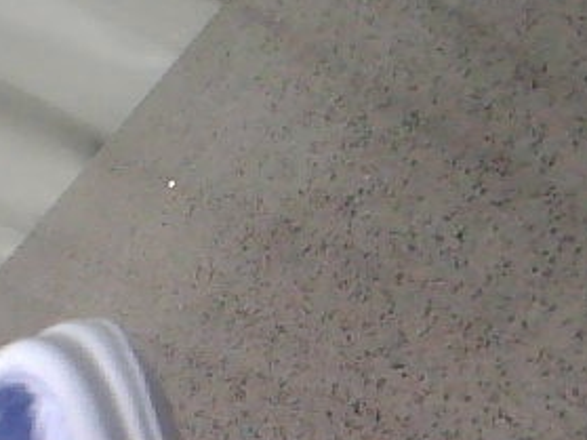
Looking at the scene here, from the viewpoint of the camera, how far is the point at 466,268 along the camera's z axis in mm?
367

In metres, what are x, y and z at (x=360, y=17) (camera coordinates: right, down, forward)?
(0.031, -0.096, 0.513)

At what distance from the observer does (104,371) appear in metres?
0.120

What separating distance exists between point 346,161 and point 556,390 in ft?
0.590

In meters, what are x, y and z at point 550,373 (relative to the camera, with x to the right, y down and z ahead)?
(0.075, 0.046, 0.315)

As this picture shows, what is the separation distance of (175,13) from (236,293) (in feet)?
0.846

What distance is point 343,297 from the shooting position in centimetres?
42.0

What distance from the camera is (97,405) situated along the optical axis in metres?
0.115

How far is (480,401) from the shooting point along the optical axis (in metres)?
0.332

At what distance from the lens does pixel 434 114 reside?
0.424 m

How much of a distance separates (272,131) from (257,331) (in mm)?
121

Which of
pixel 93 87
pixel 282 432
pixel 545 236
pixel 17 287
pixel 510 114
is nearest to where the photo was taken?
pixel 545 236

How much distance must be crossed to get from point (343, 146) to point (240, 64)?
15.9 cm

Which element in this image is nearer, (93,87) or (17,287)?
(93,87)

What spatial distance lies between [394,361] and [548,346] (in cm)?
6.9

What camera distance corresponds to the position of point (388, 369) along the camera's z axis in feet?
1.235

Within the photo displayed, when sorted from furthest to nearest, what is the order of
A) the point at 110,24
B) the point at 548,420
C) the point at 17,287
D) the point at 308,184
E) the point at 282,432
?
the point at 17,287
the point at 110,24
the point at 308,184
the point at 282,432
the point at 548,420

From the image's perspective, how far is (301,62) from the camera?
1.788ft

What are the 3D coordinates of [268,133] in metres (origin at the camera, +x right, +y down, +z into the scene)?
(-0.013, -0.045, 0.542)

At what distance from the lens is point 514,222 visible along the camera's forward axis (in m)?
0.358

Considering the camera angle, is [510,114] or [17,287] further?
[17,287]

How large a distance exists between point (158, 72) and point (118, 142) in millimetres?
60

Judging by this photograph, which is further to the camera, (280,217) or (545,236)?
(280,217)
